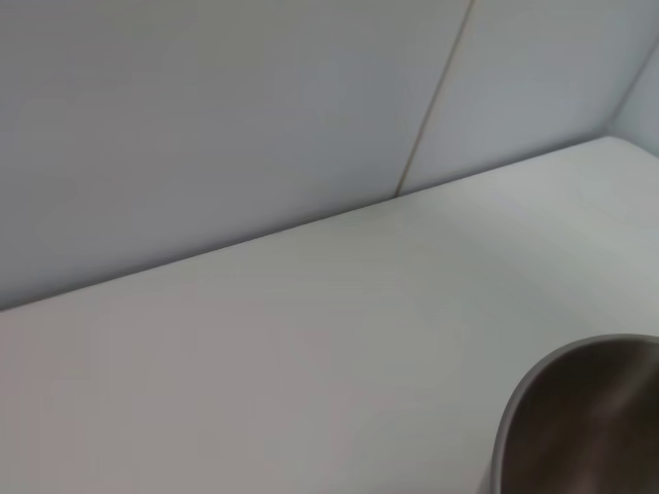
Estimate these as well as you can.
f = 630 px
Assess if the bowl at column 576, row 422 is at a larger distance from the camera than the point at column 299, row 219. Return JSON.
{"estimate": false}
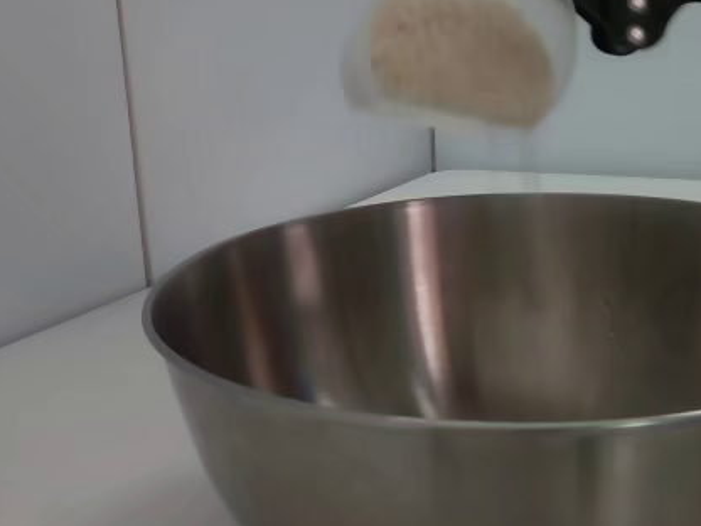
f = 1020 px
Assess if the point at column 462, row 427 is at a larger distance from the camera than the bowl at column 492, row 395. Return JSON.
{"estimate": false}
